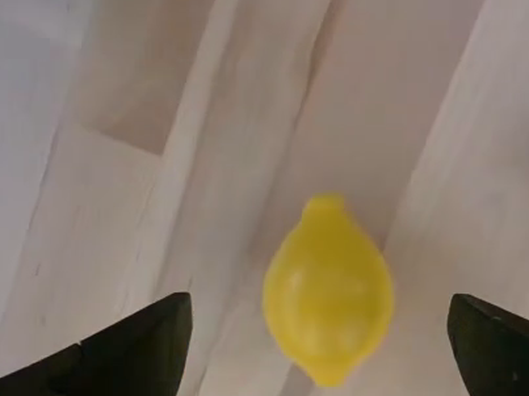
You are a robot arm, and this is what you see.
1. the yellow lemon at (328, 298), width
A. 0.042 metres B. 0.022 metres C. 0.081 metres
A. 0.042 metres
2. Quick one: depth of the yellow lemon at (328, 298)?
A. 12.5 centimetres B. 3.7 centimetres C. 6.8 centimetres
A. 12.5 centimetres
